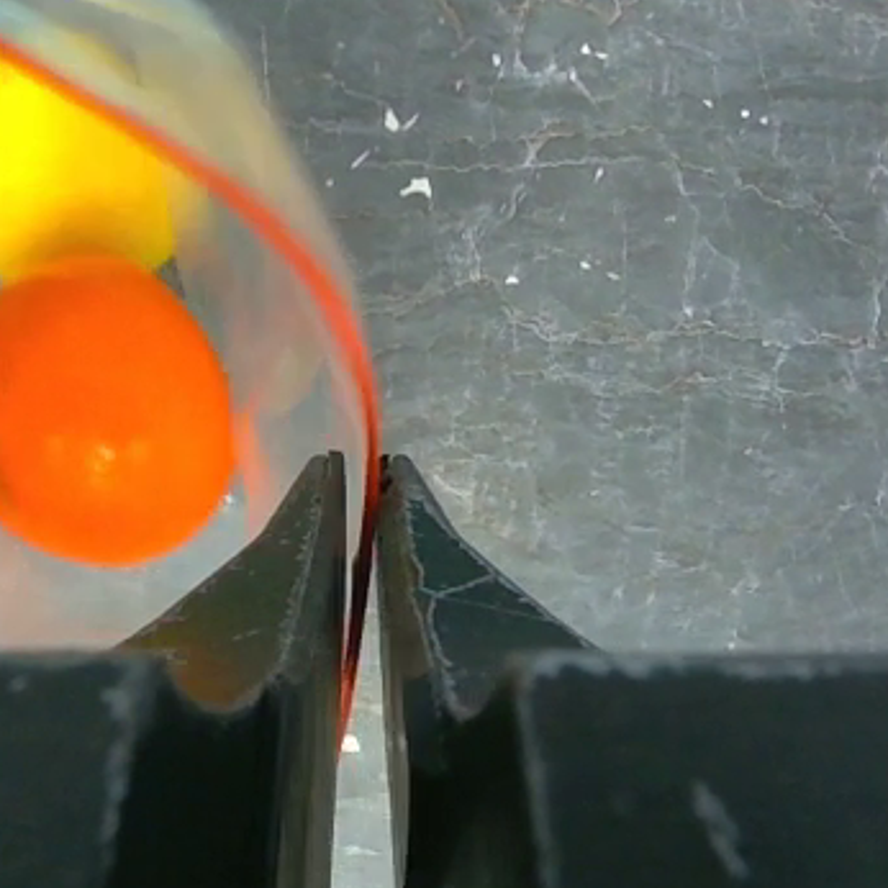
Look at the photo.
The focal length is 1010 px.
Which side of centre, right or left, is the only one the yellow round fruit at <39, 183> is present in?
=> left
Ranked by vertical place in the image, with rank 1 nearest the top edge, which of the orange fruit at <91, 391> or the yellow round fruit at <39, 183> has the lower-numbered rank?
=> the yellow round fruit
